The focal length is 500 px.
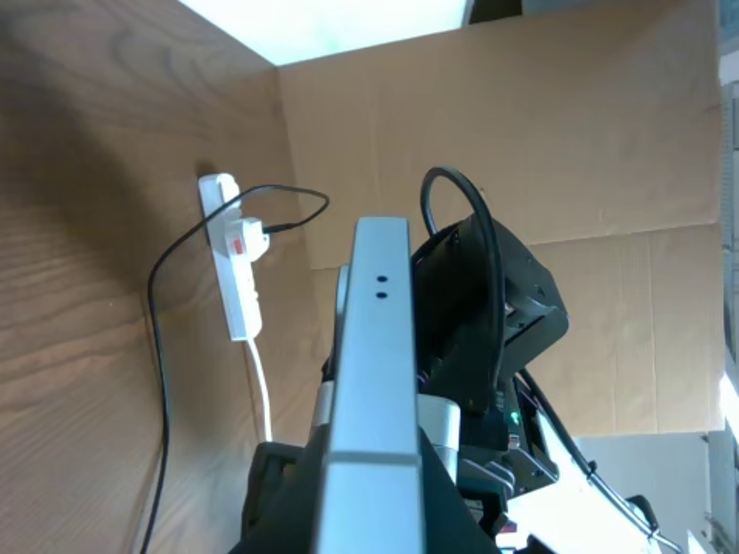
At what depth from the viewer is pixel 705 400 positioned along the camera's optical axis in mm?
974

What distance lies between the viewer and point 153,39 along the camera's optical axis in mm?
523

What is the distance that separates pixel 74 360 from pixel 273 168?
583 millimetres

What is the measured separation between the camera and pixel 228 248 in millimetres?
588

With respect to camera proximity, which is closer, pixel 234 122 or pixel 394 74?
pixel 234 122

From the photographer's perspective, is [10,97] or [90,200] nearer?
[10,97]

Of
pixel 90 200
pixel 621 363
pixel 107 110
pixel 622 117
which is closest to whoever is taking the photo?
pixel 90 200

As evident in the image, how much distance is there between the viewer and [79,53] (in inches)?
15.87

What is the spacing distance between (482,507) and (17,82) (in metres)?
0.390

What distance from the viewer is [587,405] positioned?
1017mm

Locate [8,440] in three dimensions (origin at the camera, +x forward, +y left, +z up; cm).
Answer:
(29.7, 21.8, -9.9)

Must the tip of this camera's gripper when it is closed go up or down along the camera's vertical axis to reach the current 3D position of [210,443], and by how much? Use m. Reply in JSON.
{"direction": "down", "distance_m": 0.149}

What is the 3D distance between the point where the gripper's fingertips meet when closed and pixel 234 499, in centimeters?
56.0

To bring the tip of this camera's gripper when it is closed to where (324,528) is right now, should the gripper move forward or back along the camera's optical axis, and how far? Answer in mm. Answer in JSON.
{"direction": "back", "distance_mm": 36}

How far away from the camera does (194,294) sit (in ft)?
1.797

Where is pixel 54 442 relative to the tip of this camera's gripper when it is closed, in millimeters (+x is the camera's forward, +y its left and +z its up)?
(236, 210, -78)

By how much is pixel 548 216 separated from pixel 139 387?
2.529ft

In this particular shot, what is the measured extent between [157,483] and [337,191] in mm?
682

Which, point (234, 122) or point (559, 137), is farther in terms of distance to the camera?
point (559, 137)

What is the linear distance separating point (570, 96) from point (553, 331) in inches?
30.97

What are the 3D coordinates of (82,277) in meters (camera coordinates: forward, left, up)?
(0.376, 0.218, -0.001)

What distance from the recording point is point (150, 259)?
0.471 metres

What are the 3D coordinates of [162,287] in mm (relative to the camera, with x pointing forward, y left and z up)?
(486, 202, -10)

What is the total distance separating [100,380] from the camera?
0.384m

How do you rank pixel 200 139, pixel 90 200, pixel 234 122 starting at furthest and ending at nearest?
pixel 234 122, pixel 200 139, pixel 90 200

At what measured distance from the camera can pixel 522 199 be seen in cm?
94.4

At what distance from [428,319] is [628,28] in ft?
2.841
